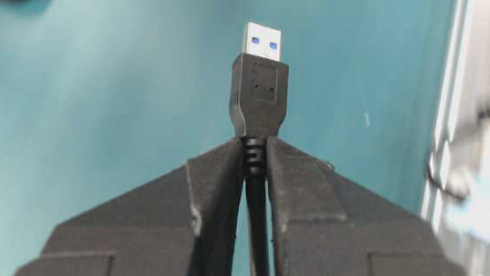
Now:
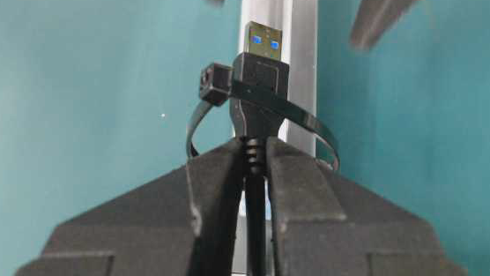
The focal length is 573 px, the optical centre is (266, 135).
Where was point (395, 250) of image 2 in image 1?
on the gripper
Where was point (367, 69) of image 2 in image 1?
out of view
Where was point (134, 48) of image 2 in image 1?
[348, 53]
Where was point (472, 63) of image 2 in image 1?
out of view
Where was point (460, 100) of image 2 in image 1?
out of view
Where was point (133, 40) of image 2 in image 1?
[348, 46]
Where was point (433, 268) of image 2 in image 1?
on the gripper
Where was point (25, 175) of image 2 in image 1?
hidden
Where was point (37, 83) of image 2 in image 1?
hidden
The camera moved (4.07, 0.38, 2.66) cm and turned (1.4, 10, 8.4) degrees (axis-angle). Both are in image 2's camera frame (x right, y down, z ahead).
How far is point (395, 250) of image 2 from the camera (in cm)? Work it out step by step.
Same point in image 1: it moves with the camera, so can't triangulate
Estimated depth ≈ 7.6 cm
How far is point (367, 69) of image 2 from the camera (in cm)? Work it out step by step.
Same point in image 1: out of view, so can't triangulate
Estimated depth ≈ 24.4 cm
